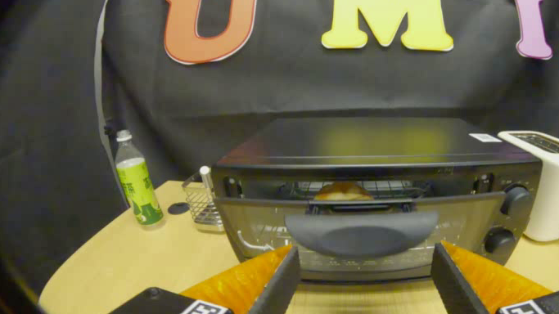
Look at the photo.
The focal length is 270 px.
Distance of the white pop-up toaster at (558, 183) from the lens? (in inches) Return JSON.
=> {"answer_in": 7.9}
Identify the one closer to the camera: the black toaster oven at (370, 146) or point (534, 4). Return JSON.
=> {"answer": "black toaster oven at (370, 146)"}
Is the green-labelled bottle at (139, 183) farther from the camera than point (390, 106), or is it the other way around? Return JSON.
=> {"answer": "point (390, 106)"}
